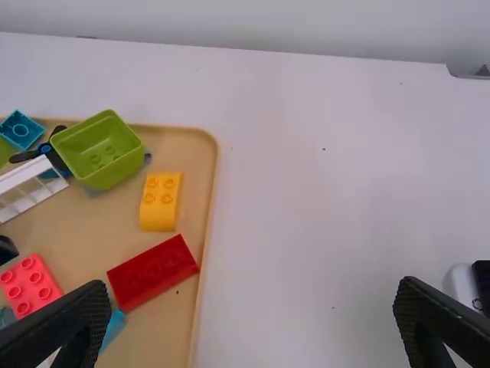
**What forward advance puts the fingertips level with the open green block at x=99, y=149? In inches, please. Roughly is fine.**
Looks like 9 inches.

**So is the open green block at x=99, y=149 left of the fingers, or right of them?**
left

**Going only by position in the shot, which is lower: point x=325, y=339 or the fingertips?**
Point x=325, y=339 is lower in the shot.

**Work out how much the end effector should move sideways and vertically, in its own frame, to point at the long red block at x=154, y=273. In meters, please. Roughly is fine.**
Move the gripper 0.08 meters left and 0.09 meters down.

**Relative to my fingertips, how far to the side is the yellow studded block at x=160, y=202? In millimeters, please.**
It comes to 84 millimeters left.

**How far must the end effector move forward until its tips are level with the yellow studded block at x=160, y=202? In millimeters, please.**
About 169 millimeters along the axis.

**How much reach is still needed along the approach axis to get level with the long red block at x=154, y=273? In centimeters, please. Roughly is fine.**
Roughly 11 centimeters.

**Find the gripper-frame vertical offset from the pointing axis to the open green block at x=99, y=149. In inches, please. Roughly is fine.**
It's 1 inch down in the gripper's frame.

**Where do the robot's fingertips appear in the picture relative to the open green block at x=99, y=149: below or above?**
In the picture, the robot's fingertips are below the open green block at x=99, y=149.

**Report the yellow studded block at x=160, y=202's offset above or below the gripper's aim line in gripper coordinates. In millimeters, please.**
It's 61 millimeters down in the gripper's frame.

